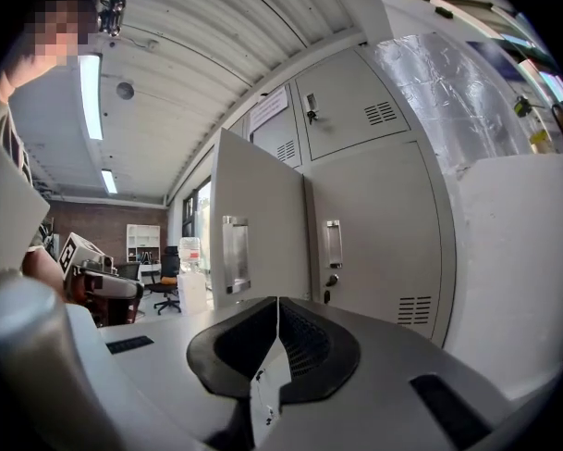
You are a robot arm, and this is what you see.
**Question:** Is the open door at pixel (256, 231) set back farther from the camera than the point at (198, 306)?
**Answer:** No.

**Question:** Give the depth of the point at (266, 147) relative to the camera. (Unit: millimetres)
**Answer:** 487

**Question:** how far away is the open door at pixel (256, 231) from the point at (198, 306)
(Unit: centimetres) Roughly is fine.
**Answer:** 182

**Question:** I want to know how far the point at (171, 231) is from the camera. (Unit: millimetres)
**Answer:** 3216

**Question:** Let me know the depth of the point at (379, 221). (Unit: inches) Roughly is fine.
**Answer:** 10

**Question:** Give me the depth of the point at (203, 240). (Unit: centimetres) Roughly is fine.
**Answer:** 258

